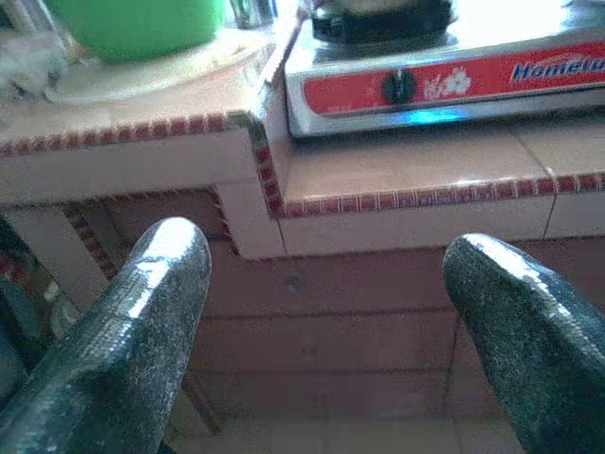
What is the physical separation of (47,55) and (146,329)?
0.756 m

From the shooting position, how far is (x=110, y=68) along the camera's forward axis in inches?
21.96

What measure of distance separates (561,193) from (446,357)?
1.341ft

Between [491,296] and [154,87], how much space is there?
0.476 m

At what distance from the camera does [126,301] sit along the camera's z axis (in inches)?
2.56

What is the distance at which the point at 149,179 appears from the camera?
0.393m

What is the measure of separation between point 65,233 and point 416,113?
1.530 ft

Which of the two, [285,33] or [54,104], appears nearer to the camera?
[54,104]

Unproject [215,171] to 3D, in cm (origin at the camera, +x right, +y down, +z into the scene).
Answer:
(-9.2, -5.3, 38.2)

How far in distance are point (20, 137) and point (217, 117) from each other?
0.222 metres

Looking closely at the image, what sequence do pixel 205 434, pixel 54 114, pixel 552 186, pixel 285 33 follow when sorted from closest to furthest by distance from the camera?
pixel 552 186
pixel 54 114
pixel 285 33
pixel 205 434

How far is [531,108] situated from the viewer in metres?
0.430

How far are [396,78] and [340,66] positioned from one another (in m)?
0.071

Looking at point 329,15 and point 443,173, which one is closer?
point 443,173

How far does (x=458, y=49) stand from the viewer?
0.440 m

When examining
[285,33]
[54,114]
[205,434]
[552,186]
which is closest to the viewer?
[552,186]

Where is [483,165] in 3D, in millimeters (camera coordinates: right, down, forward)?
(189, -65, 414)

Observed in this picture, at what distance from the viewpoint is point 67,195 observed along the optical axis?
418mm

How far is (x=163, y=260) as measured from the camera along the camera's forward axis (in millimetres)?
76

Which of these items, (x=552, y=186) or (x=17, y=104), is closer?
(x=552, y=186)

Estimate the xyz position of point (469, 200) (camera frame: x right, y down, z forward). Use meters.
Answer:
(0.161, -0.025, 0.384)

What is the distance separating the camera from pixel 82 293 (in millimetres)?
582

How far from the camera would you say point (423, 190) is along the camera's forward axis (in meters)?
0.397
